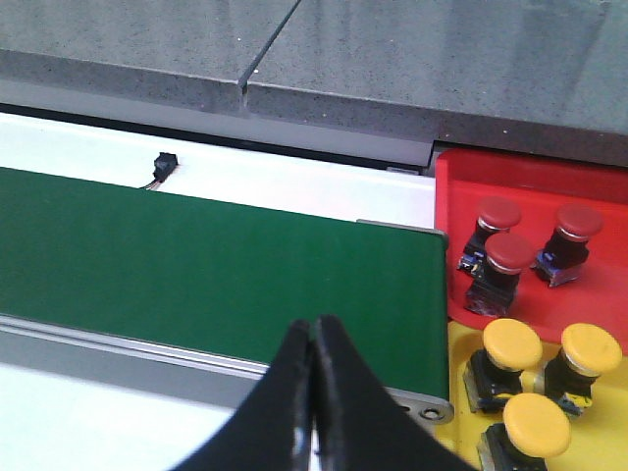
Comparing the point at [556, 143] and the point at [26, 391], the smaller distance from the camera belongs to the point at [26, 391].
The distance from the camera to the point at [334, 294] is 35.9 cm.
The distance between the lens and the point at [139, 44] is 60.1 cm.
The distance from the camera to the point at [516, 150] is 52.6 cm.
